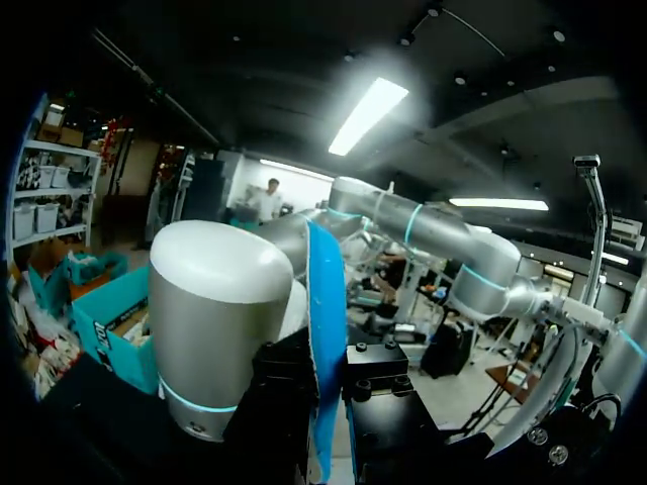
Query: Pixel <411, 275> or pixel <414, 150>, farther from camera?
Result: pixel <414, 150>
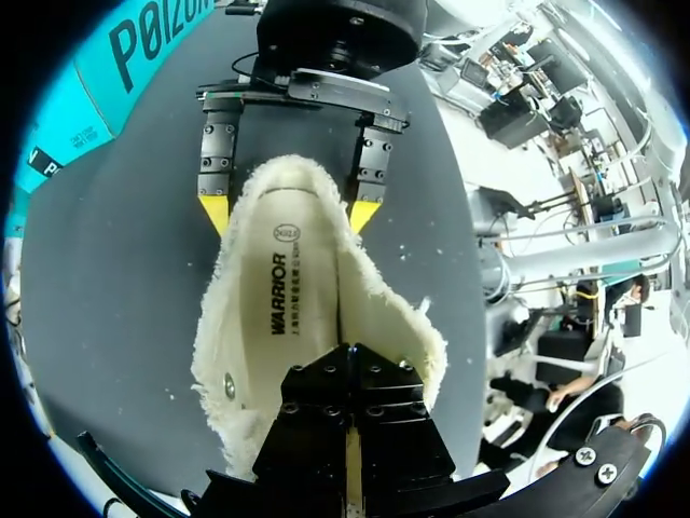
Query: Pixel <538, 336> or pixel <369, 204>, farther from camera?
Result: pixel <538, 336>
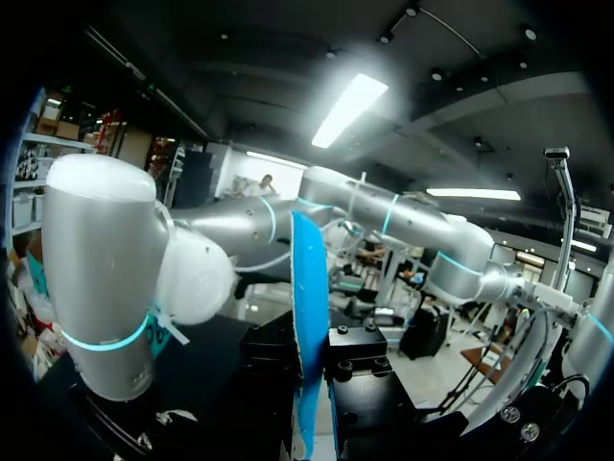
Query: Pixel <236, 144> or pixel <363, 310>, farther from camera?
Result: pixel <236, 144>
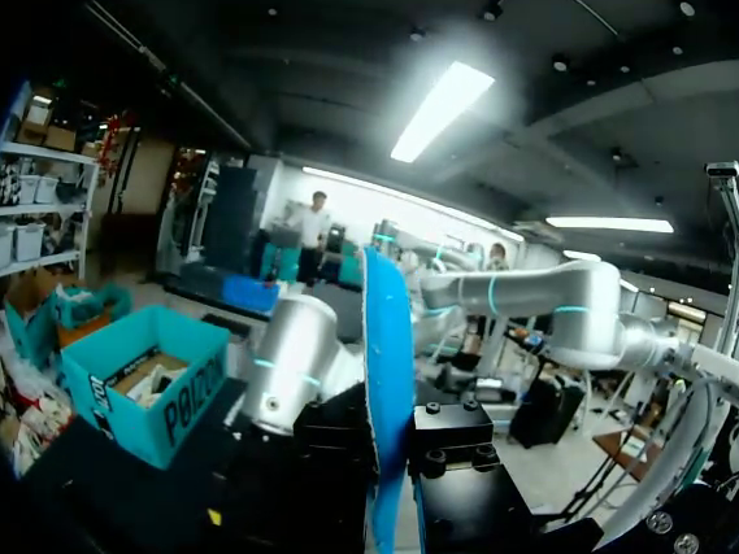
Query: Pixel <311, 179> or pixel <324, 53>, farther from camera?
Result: pixel <311, 179>
